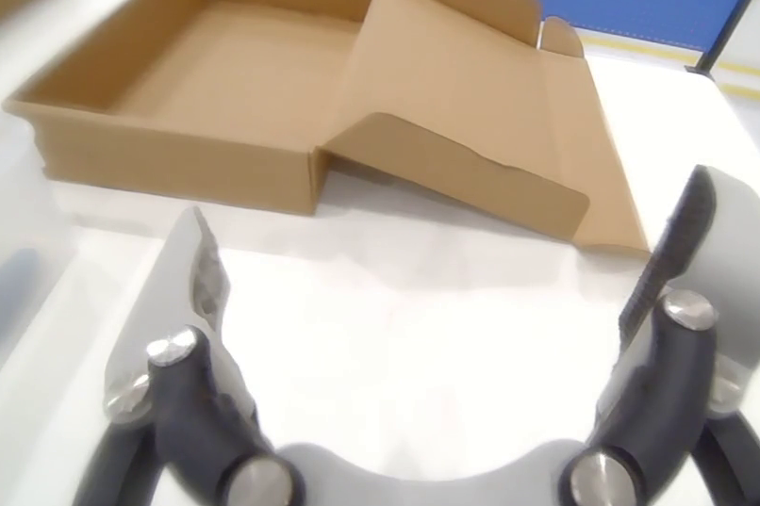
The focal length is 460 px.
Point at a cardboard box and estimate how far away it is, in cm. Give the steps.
Pixel: (240, 70)
Edge pixels: (80, 45), (600, 106)
Size in the image = sqrt((600 - 80)^2 + (106 - 45)^2) = 524 px
Physical size: about 49.1 cm
Depth = focal length * physical size / size in the image = 460 * 49.1 / 524 = 43.1 cm
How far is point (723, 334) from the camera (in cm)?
7.4
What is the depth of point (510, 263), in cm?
33.8
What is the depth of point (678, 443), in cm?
6.1
